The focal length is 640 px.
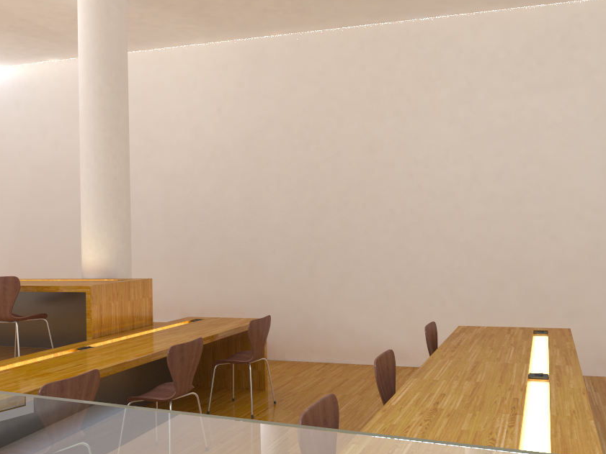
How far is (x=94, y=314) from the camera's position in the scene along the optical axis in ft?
15.0

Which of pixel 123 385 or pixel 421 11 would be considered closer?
pixel 123 385

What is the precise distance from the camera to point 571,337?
161 inches

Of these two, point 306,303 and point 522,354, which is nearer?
point 522,354

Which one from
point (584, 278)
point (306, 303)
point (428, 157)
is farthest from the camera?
point (306, 303)

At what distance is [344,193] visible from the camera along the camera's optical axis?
6.52 meters

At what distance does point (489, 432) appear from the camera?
217cm

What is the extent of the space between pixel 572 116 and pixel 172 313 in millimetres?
4612

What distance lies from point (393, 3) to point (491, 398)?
4305mm

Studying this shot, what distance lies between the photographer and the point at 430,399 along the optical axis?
8.58 ft

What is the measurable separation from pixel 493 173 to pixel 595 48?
140 centimetres

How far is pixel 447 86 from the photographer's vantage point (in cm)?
617

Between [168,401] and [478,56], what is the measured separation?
13.7 feet

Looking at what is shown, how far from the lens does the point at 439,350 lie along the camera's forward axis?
147 inches

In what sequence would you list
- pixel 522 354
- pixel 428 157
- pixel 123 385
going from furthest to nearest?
pixel 428 157 → pixel 123 385 → pixel 522 354

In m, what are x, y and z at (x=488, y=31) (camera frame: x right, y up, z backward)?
(1.76, 1.85, -6.04)

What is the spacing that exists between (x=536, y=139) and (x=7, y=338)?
5141 mm

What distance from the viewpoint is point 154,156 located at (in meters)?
7.34

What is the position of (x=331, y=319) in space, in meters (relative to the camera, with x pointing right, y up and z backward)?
(0.30, -0.95, -6.56)

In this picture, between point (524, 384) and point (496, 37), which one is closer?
point (524, 384)

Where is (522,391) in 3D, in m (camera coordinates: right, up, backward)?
(0.93, -0.70, -2.71)

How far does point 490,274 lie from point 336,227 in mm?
1573

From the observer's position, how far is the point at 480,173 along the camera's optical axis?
19.9ft
